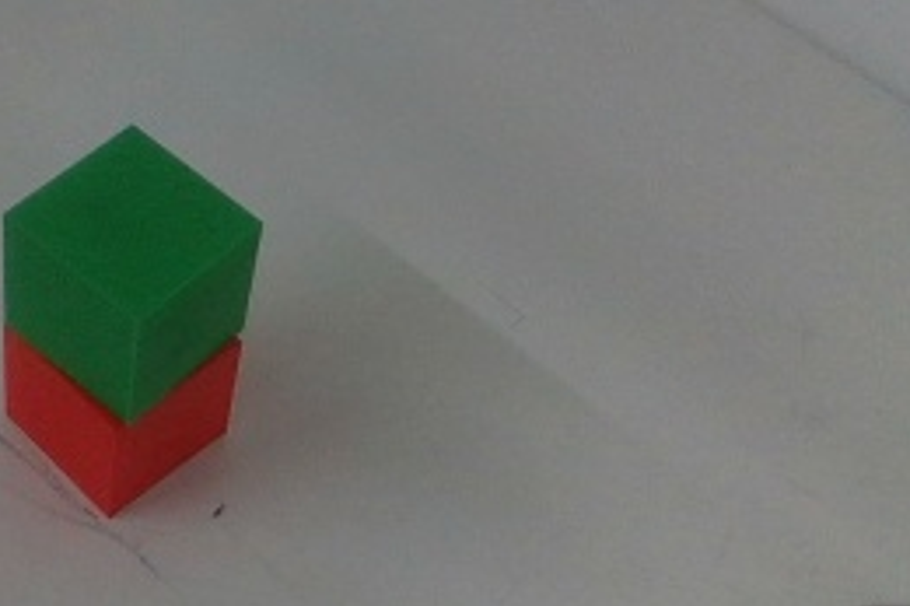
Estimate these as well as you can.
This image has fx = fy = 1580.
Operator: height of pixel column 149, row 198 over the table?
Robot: about 9.9 centimeters
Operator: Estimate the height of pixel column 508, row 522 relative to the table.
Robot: about 0.0 centimeters
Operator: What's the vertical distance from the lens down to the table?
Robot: about 42.1 centimeters
